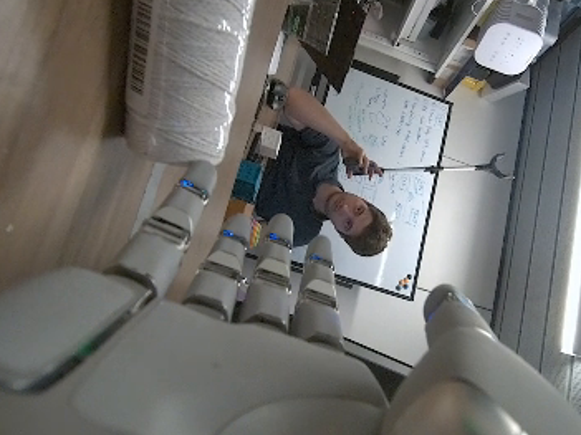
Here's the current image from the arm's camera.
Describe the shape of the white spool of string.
Roughly cylindrical
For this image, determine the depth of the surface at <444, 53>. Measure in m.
2.27 m
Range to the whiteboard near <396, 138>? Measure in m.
2.18 m
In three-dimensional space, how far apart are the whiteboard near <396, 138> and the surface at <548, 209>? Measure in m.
0.97 m
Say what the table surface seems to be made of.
The table surface seems to be made of wood or a wood-look laminate.
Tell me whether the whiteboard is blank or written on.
The whiteboard has writing on it.
